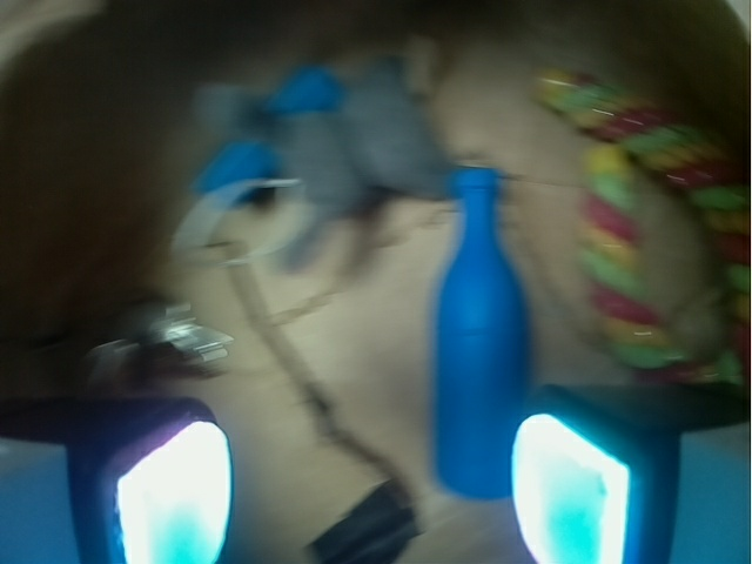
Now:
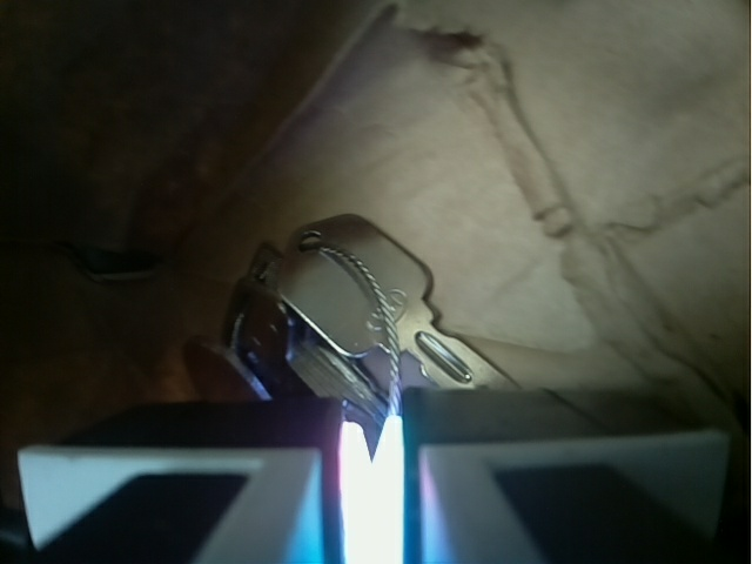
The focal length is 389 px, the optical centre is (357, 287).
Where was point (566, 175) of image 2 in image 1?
[261, 302]
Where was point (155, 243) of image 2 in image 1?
[71, 331]
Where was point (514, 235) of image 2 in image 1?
[244, 326]
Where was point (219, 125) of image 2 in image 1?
[103, 268]
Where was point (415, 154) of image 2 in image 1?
[204, 289]
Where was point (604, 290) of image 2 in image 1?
[275, 347]
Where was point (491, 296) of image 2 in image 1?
[237, 351]
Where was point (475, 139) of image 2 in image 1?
[227, 284]
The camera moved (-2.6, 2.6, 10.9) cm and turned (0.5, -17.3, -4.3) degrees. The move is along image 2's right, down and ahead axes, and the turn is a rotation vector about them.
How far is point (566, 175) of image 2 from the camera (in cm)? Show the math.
Same point in image 1: (261, 302)
Lens distortion: small
Without the rotation = (261, 302) rotated by (-0.5, 17.3, 4.3) degrees = (379, 302)
Parallax in x = 379 - 566 = -187 px
Pixels from centre = 379 - 357 = 22 px
Depth = (focal length · move right - pixels from centre · move ahead) / parallax = (389 · (-2.6) - 22 · 10.9) / (-187) = (-1011.4 - 239.8) / (-187) = -1251.2 / (-187) = 6.7 cm
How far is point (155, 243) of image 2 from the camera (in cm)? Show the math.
Same point in image 1: (71, 331)
Lens distortion: too large to triangulate
Depth ≈ 10.0 cm
